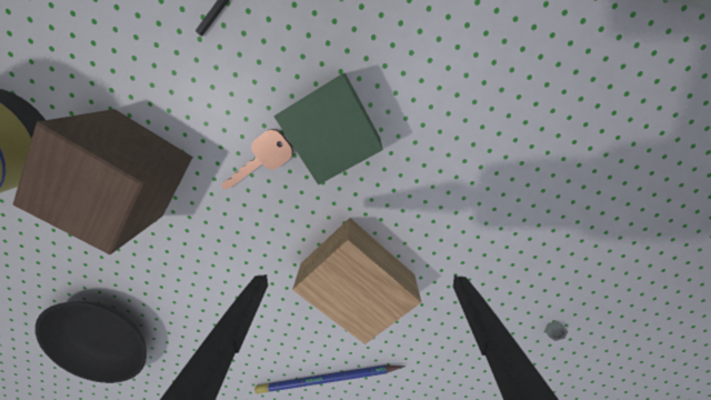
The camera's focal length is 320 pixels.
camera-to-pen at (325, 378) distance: 27 centimeters
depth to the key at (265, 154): 20 centimeters
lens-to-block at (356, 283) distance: 20 centimeters
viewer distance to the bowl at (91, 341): 27 centimeters
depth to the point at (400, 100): 19 centimeters
